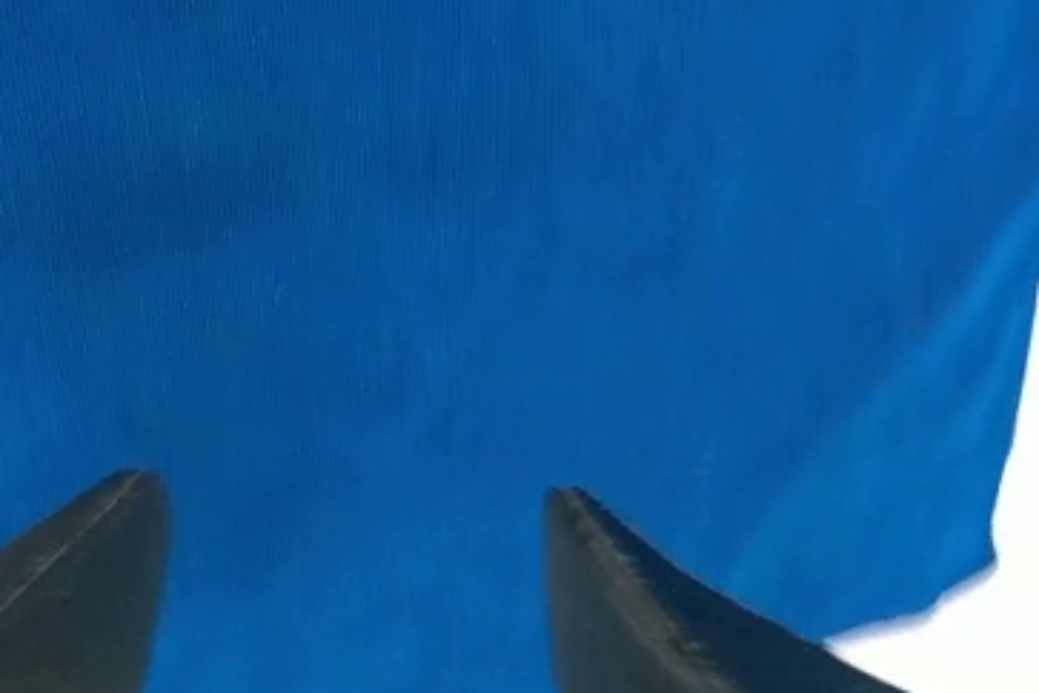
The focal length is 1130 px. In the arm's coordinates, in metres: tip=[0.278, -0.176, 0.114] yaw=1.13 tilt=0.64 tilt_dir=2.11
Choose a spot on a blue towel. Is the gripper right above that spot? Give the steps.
Blue towel: pixel (387, 104)
Going straight down, the gripper lands at: (192, 306)
Gap right in the picture ≈ 0.042 m
Gap up in the picture ≈ 0.038 m
Picture right, in the arm's axes = (cos(yaw), sin(yaw)) = (cos(1.13), sin(1.13)) = (0.427, 0.904)
Picture up, in the arm's axes = (-sin(yaw), cos(yaw)) = (-0.904, 0.427)
Move = gap right × picture right + gap up × picture up = 0.042 × (0.427, 0.904) + 0.038 × (-0.904, 0.427) = (-0.016, 0.054) m
Target = tip + move = (0.278, -0.176) + (-0.016, 0.054) = (0.262, -0.122) m
Length of the move = √((-0.016)² + 0.054²) = 0.056 m
Lined up (within 0.02 m)? 0.056 ≥ 0.02, so no
